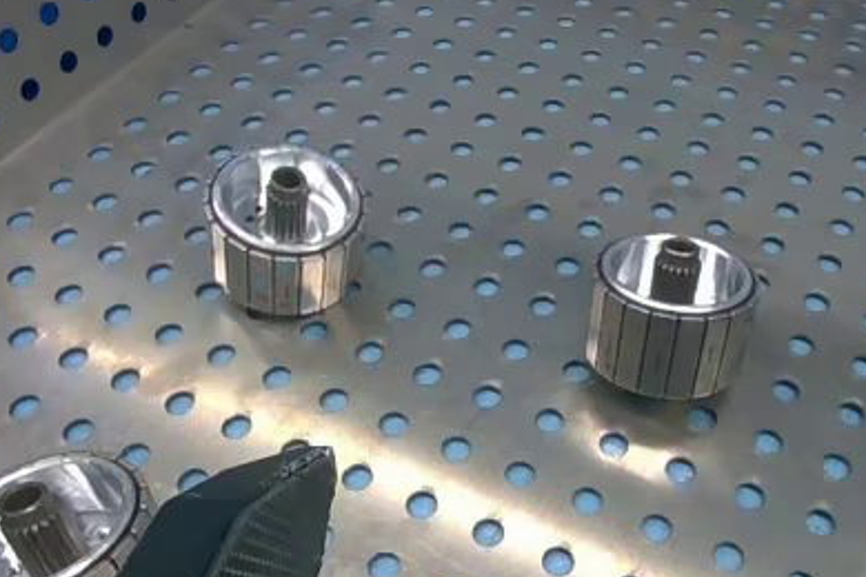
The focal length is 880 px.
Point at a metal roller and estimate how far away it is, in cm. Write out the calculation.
Location: (676, 298)
Opposite edges: (662, 398), (682, 235)
Span in pixels = √((682 − 662)² + (398 − 235)²) = 164 px
True span ≈ 3.9 cm
Depth = focal length × true span ÷ span in pixels = 880 × 3.9 ÷ 164 = 20.9 cm
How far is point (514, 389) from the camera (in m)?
0.214
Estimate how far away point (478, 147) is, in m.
0.269
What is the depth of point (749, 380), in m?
0.219
